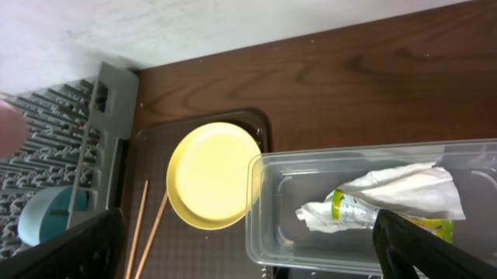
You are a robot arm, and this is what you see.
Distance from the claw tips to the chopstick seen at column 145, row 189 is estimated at 45 centimeters.
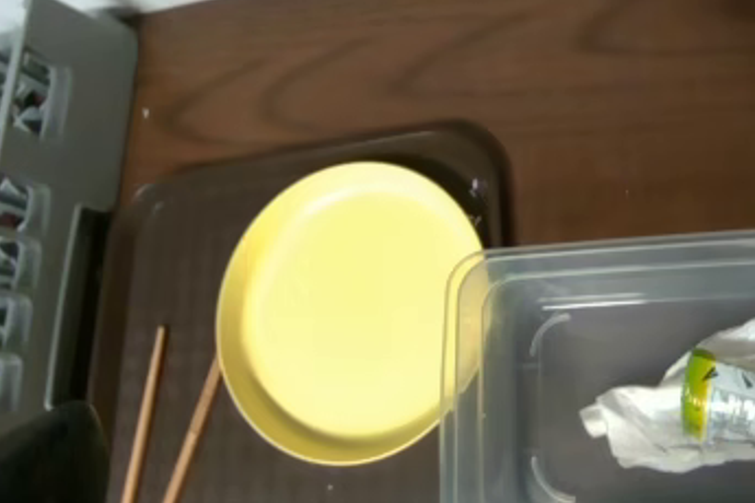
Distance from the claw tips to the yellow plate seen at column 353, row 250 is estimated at 37 centimeters.
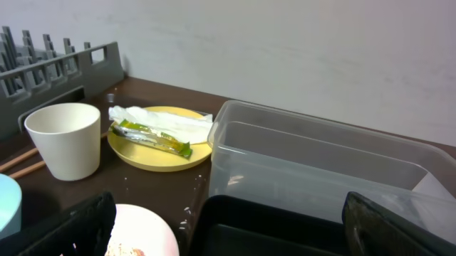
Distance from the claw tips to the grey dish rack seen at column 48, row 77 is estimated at 45 centimeters.
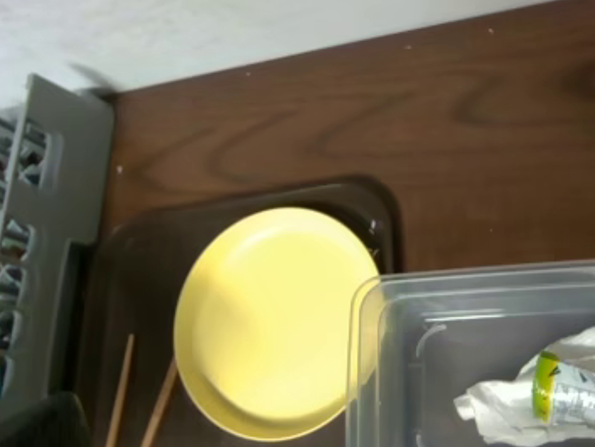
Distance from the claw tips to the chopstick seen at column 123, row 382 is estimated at 45 centimeters.
